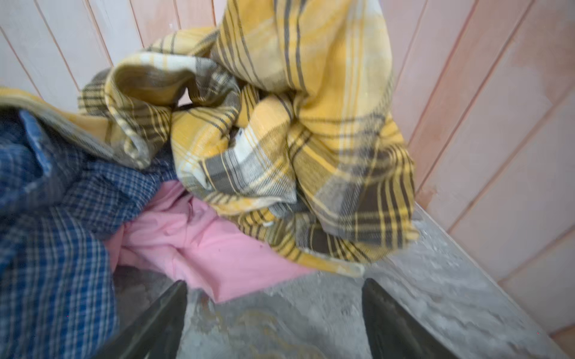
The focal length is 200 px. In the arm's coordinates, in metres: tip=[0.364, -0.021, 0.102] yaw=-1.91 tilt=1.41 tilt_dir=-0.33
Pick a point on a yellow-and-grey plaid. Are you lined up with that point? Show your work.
Yellow-and-grey plaid: at (311, 140)
Spot straight below the gripper: (273, 354)
Gap right in the image ~ 0.033 m
Gap up in the image ~ 0.108 m
Image right, in the arm's axes = (cos(yaw), sin(yaw)) = (cos(-1.91), sin(-1.91)) = (-0.333, -0.943)
Image up, in the arm's axes = (-sin(yaw), cos(yaw)) = (0.943, -0.333)
Move = gap right * image right + gap up * image up = 0.033 * (-0.333, -0.943) + 0.108 * (0.943, -0.333) = (0.091, -0.067) m
Target = tip + move = (0.364, -0.021) + (0.091, -0.067) = (0.455, -0.088) m
Distance to move = sqrt(0.091**2 + (-0.067)**2) = 0.113 m
Lined up (within 0.02 m)? 0.113 >= 0.02, so no
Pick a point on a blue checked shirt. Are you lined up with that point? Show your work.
Blue checked shirt: at (52, 217)
Spot straight below the gripper: (273, 354)
Gap right in the image ~ -0.129 m
Gap up in the image ~ 0.036 m
Image right, in the arm's axes = (cos(yaw), sin(yaw)) = (cos(-1.91), sin(-1.91)) = (-0.333, -0.943)
Image up, in the arm's axes = (-sin(yaw), cos(yaw)) = (0.943, -0.333)
Move = gap right * image right + gap up * image up = -0.129 * (-0.333, -0.943) + 0.036 * (0.943, -0.333) = (0.077, 0.110) m
Target = tip + move = (0.364, -0.021) + (0.077, 0.110) = (0.441, 0.089) m
Distance to move = sqrt(0.077**2 + 0.110**2) = 0.134 m
Lined up (within 0.02 m)? 0.134 >= 0.02, so no
